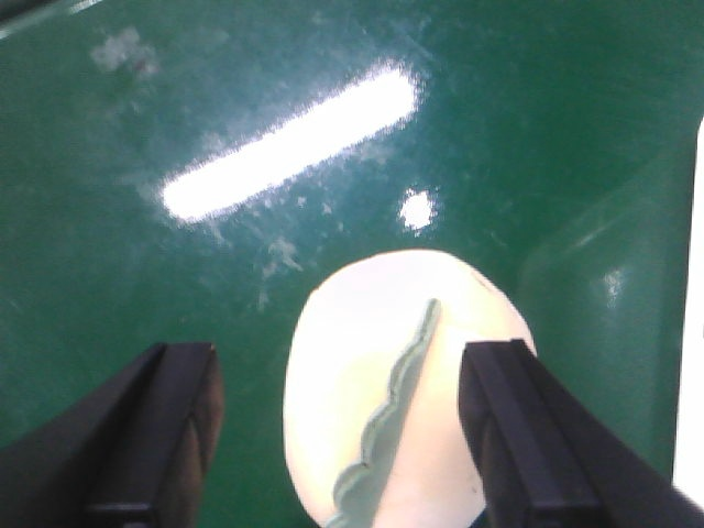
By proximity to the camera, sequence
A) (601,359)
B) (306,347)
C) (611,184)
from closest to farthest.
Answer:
(306,347) < (601,359) < (611,184)

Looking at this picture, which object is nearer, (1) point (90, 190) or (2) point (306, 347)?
(2) point (306, 347)

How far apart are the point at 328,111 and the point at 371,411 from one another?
15.2 cm

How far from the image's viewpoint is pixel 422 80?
25.5 centimetres

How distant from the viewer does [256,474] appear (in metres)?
0.206

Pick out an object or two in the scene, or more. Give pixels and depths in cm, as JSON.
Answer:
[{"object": "pale yellow plush ball", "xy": [352, 331], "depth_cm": 15.4}]

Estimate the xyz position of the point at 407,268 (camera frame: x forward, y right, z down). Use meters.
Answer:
(0.163, 0.022, 0.008)

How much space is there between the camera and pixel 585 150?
24.1cm

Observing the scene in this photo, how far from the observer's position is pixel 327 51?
0.858 feet

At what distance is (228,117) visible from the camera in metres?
0.251

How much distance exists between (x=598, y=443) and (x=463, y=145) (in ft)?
0.600

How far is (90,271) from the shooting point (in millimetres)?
232

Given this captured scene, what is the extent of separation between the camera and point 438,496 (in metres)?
0.143

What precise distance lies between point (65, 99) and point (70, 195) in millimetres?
49

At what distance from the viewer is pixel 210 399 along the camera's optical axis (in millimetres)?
100

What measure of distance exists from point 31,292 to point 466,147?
19.7 centimetres

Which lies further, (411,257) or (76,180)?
(76,180)

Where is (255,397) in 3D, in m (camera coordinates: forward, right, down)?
(0.215, -0.031, 0.062)
